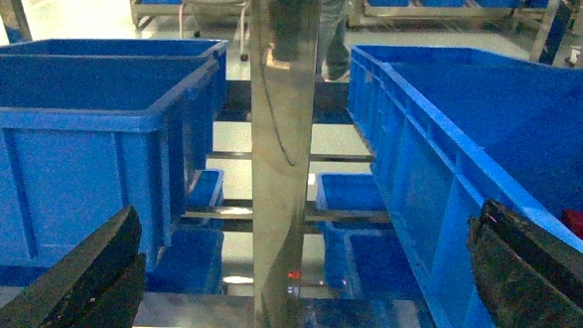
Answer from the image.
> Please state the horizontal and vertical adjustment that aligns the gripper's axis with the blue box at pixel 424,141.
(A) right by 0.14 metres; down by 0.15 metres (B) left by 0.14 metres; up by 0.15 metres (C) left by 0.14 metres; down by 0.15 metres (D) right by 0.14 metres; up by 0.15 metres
A
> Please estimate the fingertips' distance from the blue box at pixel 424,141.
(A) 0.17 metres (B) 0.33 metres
B
